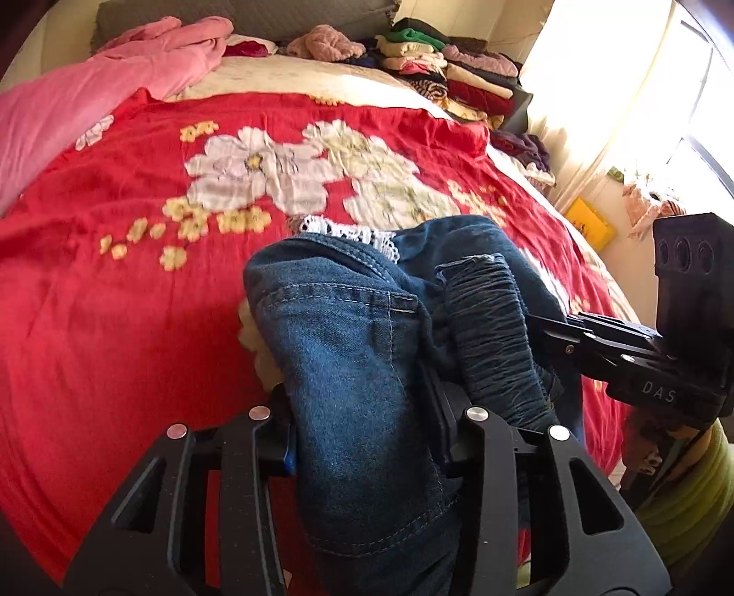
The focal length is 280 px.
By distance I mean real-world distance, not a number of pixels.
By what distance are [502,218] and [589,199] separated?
1489 millimetres

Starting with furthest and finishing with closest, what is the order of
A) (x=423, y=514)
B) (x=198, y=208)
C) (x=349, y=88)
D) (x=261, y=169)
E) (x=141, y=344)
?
(x=349, y=88) → (x=261, y=169) → (x=198, y=208) → (x=141, y=344) → (x=423, y=514)

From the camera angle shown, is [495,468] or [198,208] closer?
[495,468]

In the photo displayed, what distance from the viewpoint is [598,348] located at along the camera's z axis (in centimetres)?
10.1

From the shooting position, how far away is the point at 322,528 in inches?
2.64

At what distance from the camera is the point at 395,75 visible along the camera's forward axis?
51.34 inches

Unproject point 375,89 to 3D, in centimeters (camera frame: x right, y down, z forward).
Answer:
(3.3, -71.0, 80.0)

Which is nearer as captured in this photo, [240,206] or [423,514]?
[423,514]

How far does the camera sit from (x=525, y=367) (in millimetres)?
105

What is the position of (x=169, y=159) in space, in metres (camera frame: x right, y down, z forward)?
(-0.202, -0.137, 0.214)

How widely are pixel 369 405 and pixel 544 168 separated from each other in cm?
174.0

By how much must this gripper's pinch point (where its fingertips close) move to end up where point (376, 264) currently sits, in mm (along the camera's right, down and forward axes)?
(5, -48, 3)

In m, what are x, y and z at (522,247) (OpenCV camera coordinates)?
(0.192, -0.055, 0.307)

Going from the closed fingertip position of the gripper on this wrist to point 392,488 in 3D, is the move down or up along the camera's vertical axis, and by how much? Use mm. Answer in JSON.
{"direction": "down", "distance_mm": 31}

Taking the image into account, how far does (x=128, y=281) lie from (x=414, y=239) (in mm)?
203

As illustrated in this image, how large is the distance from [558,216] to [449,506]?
616mm

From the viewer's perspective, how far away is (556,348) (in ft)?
0.39

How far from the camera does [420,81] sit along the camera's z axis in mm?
1260

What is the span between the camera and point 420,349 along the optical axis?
116 millimetres

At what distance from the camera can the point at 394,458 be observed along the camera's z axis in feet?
0.27

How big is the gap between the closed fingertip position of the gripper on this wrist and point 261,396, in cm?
5.9

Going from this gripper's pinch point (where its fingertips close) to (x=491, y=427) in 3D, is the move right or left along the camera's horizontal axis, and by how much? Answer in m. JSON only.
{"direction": "right", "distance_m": 0.036}

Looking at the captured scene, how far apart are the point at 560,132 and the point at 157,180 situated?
2.05 m

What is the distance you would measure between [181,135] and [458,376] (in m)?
0.34

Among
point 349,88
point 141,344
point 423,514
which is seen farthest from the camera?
point 349,88

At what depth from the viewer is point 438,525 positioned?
2.90 inches

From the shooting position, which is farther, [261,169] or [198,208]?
[261,169]
